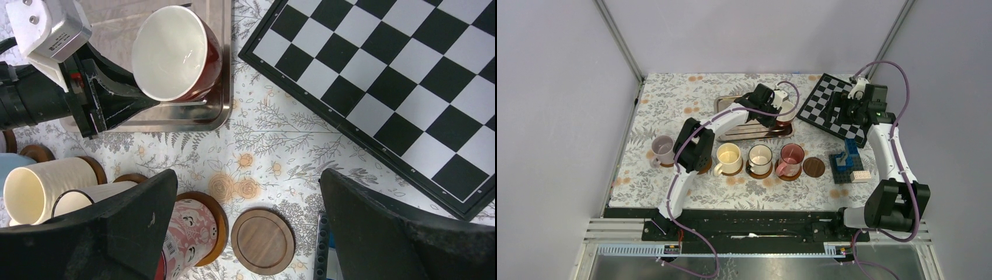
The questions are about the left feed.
How far apart are the fingertips and the silver metal tray near column 217, row 114? Use centimetres. No need to be exact. 22
left/right distance from the fingertips to the bare round wooden coaster near column 262, row 241
Use centimetres. No need to be exact. right by 2
What depth does the camera see the bare round wooden coaster near column 262, row 241 at? Use centimetres. No need to be exact. 34
